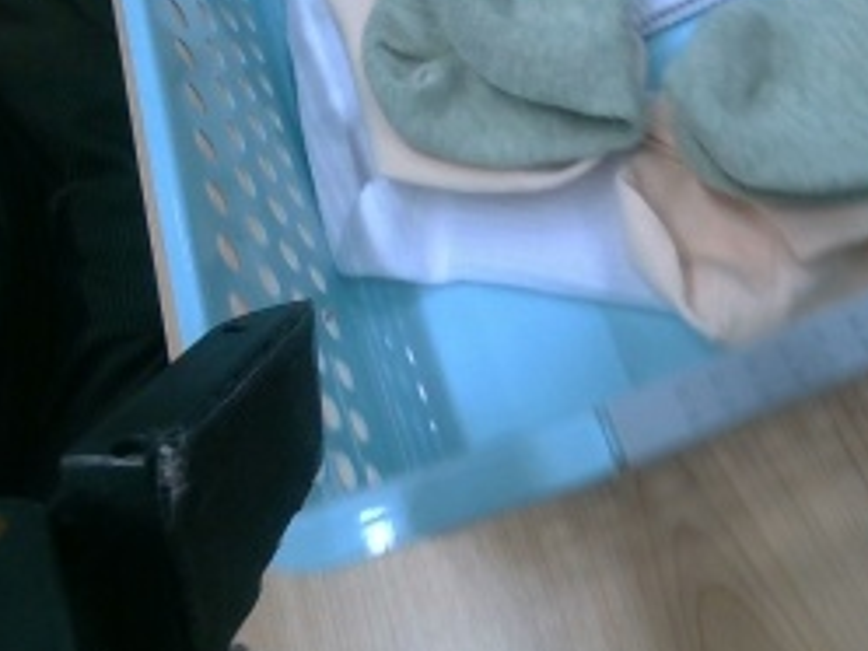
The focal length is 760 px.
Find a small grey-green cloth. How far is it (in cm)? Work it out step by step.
Pixel: (502, 47)
Endpoints: (365, 29), (635, 29)
Size in the image = 635 − 365 = 270 px
Physical size ≈ 7.4 cm
Depth = focal length × physical size ÷ size in the image = 760 × 7.4 ÷ 270 = 20.8 cm
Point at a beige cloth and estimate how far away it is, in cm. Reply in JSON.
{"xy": [747, 260], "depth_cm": 19.5}
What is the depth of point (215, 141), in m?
0.180
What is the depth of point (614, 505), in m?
0.195
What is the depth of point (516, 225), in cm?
21.7
